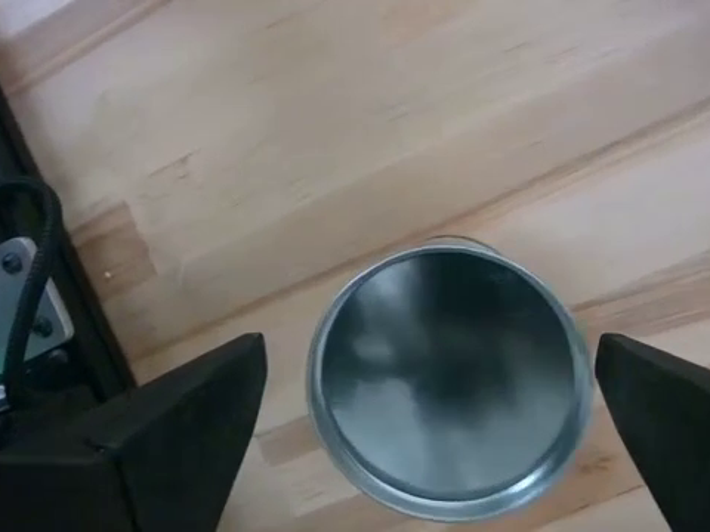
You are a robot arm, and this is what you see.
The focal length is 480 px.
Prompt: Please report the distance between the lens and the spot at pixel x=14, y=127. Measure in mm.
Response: The spot at pixel x=14, y=127 sits about 238 mm away.

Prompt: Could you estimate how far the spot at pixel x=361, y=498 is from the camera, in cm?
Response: 22.4 cm or so.

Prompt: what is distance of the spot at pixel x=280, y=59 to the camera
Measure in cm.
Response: Maybe 21.5 cm.

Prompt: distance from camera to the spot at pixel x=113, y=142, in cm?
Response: Somewhere near 23.3 cm.

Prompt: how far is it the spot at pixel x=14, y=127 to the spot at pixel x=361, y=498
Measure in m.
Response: Best guess: 0.240 m.

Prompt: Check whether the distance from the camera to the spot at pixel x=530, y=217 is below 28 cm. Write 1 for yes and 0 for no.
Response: 1

